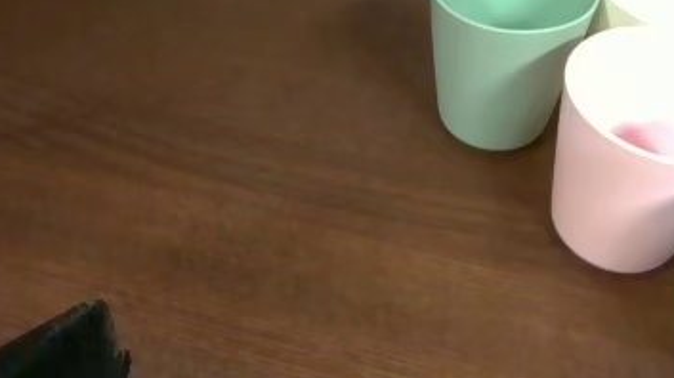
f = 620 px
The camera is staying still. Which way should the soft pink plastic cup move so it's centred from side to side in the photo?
Left.
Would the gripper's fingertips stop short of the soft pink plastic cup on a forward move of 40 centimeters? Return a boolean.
False
